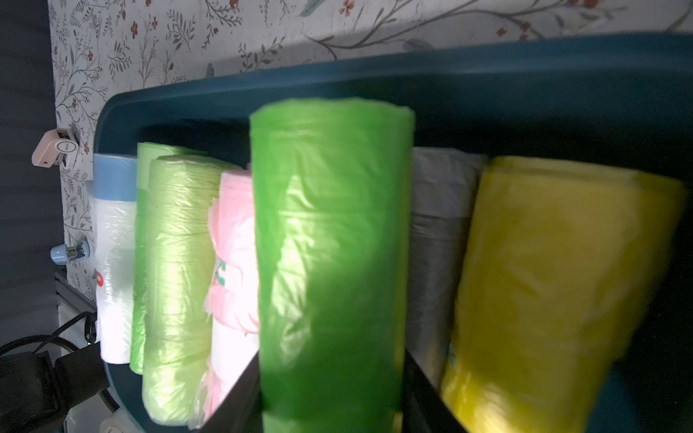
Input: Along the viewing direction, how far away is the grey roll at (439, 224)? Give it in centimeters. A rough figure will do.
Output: About 11 centimeters.
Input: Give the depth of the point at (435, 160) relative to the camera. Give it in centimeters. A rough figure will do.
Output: About 10 centimeters from the camera.
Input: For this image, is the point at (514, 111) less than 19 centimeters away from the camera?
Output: yes
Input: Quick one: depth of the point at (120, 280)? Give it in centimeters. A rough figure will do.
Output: That's 17 centimeters.
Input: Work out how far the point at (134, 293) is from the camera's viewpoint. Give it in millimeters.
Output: Its depth is about 166 millimeters.
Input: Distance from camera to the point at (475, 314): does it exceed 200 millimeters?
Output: no
